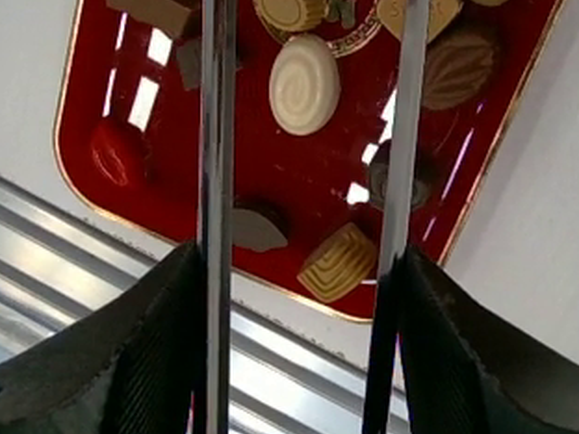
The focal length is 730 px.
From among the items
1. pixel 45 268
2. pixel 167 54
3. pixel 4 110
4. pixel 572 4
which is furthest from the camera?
pixel 45 268

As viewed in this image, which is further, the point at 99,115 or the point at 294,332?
the point at 294,332

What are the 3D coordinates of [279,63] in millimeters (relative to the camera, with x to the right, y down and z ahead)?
(-4, -57, 269)

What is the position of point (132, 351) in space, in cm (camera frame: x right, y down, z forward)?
(-1.9, 1.6, 9.0)

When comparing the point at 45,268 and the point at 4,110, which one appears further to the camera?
the point at 45,268

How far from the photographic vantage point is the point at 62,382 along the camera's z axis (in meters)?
0.079

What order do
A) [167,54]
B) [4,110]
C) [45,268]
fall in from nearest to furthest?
[167,54] → [4,110] → [45,268]

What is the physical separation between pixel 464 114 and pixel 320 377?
0.142m

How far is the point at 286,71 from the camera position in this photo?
26.8 centimetres

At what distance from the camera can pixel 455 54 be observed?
0.245 meters

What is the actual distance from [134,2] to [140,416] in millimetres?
211

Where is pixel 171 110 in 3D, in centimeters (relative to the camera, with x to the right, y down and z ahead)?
(-4.9, -4.5, 30.2)

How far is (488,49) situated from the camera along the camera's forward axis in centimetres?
24.2

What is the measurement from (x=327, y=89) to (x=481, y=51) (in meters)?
0.058

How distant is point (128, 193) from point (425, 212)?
0.126 metres

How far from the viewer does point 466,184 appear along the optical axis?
263 millimetres

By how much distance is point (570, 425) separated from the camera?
0.200 ft

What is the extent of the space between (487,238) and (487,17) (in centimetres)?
8.8

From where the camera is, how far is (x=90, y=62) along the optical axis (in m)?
0.293

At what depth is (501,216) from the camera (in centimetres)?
28.2

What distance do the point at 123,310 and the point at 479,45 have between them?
0.177 meters

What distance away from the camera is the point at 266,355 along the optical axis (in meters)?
0.342

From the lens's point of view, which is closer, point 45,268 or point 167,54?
point 167,54
